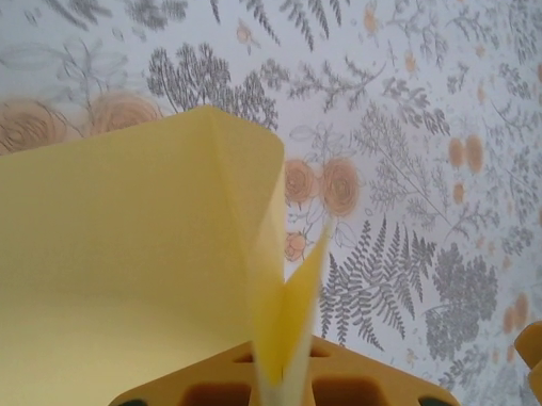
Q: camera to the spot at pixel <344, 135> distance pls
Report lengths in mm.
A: roughly 290 millimeters
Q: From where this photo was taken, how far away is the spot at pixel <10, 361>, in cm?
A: roughly 15.6 centimeters
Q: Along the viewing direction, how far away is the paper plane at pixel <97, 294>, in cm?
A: roughly 17.6 centimeters
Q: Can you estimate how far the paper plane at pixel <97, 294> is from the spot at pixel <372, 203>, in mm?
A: roughly 203 millimeters
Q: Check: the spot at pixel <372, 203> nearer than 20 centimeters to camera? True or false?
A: false
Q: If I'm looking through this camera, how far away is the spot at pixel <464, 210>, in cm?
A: roughly 40.8 centimeters
